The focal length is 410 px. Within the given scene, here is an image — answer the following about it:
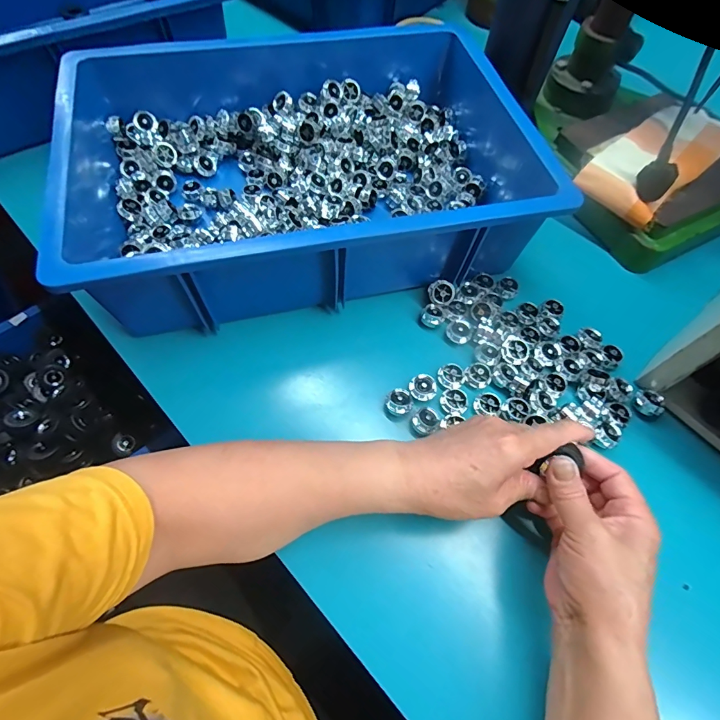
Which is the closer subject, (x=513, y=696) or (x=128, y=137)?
(x=513, y=696)

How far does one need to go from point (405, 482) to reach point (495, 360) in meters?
0.17

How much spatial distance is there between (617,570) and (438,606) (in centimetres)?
14.8

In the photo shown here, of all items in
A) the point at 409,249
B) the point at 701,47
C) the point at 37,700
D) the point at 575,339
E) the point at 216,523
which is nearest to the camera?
the point at 37,700

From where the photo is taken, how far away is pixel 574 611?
0.25m

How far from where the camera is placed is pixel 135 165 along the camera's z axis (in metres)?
0.46

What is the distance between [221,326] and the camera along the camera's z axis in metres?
0.40

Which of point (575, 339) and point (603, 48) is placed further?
point (603, 48)

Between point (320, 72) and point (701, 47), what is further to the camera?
point (701, 47)

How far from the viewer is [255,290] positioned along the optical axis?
0.37m

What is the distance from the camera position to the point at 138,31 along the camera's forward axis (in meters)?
0.49

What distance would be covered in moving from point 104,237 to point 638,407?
0.57 m

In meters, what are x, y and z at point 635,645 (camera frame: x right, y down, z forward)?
(0.158, 0.164, 0.232)

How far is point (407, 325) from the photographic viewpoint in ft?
1.38

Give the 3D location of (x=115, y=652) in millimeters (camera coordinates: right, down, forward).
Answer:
(-143, 170, 234)

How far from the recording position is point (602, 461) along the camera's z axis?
0.30 m

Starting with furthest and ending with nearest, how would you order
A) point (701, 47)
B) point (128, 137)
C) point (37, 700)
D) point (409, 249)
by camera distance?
point (701, 47) > point (128, 137) > point (409, 249) > point (37, 700)

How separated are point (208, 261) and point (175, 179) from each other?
0.24m

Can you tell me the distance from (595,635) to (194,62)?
2.108 ft

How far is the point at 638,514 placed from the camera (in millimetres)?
272

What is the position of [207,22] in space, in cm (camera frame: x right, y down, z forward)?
(-20.3, -44.9, 54.2)

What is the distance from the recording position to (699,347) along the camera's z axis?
0.34 metres

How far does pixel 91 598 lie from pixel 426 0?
3.178 feet
